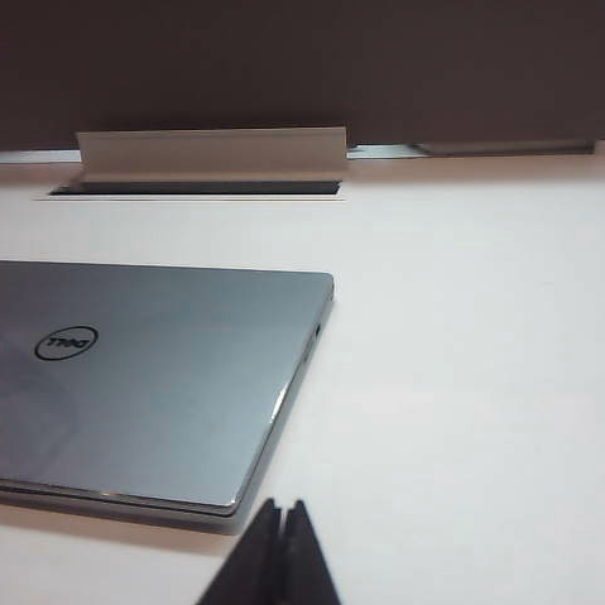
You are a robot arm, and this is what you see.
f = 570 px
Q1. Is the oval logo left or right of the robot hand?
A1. left

